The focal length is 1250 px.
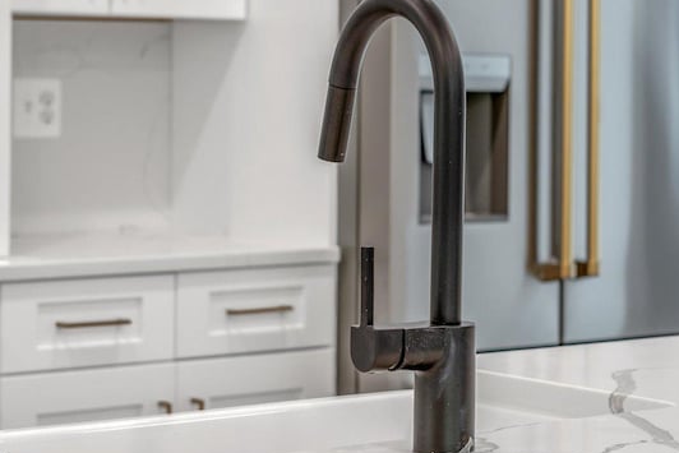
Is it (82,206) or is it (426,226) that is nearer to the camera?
(426,226)

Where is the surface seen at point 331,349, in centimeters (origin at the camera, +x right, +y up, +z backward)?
(-2, -27, -279)

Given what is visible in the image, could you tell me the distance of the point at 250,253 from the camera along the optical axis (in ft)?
8.67

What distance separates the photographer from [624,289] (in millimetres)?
2941

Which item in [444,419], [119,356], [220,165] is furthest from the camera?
[220,165]

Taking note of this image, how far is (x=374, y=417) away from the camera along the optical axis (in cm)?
133

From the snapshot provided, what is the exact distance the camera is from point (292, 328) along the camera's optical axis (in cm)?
274

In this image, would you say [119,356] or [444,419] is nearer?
[444,419]

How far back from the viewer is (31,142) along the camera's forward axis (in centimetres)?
308

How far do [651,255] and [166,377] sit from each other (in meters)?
1.19

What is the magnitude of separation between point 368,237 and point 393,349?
5.86 ft

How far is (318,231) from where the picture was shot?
110 inches

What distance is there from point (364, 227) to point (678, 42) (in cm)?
91

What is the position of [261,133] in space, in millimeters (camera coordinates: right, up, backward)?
(-187, 222, -2976)

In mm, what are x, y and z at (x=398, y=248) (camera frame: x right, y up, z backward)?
(125, -46, -2629)

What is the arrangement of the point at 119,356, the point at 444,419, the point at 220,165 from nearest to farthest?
1. the point at 444,419
2. the point at 119,356
3. the point at 220,165

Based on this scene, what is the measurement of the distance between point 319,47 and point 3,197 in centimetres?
77

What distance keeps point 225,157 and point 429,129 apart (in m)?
0.65

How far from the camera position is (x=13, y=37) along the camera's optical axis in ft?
9.97

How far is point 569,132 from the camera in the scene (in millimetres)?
2810

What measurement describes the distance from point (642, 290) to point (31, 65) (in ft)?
5.18

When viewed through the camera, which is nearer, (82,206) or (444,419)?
(444,419)

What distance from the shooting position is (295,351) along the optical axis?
2.75 meters
